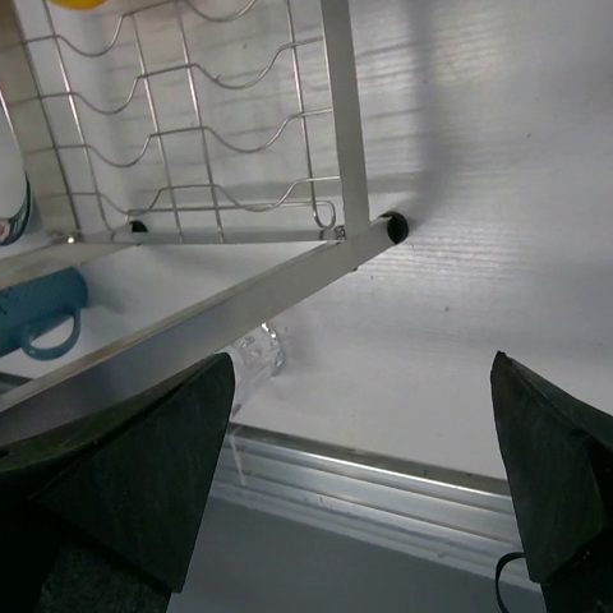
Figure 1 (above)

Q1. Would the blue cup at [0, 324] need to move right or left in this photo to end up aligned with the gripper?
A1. right

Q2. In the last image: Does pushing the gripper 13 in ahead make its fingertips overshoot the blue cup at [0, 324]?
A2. yes

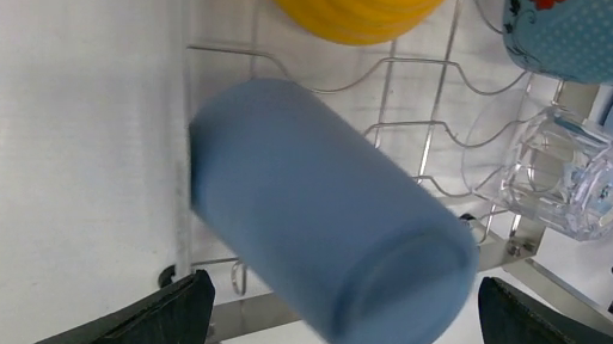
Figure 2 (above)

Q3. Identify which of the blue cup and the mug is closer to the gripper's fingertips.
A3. the blue cup

